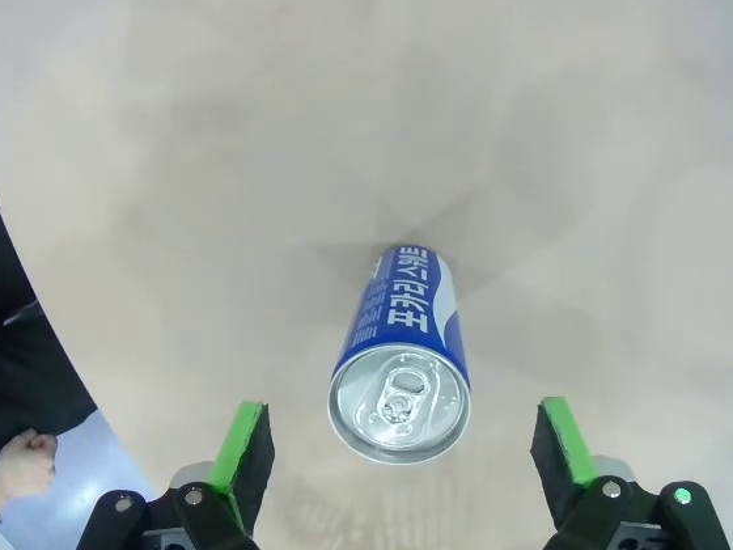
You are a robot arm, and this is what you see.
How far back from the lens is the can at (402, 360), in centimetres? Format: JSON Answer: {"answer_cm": 16.1}
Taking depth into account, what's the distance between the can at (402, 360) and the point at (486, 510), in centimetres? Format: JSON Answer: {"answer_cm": 25.2}
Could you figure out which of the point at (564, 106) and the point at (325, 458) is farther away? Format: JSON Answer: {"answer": "point at (325, 458)"}
